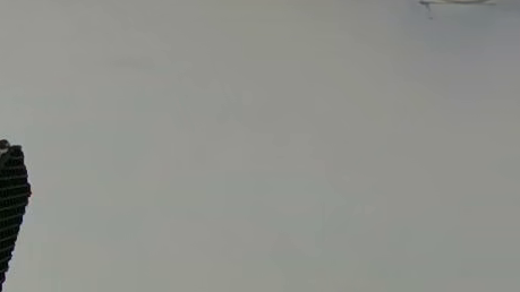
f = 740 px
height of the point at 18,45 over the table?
Its height is 0.0 cm.

